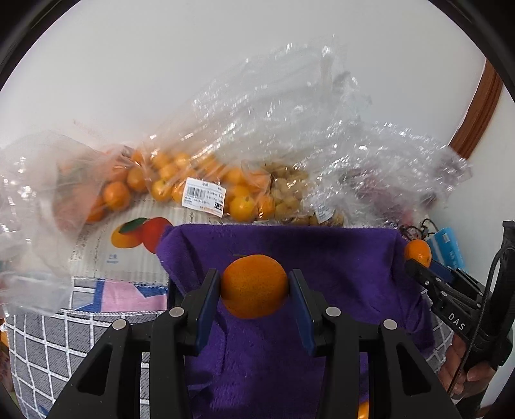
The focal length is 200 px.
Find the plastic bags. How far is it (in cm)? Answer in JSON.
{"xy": [274, 154], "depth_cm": 23.6}
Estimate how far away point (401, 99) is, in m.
0.237
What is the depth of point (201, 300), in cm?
8.2
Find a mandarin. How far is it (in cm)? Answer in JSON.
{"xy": [254, 285], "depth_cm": 10.2}
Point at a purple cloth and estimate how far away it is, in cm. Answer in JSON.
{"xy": [322, 258], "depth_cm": 23.6}
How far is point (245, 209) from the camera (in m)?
0.231
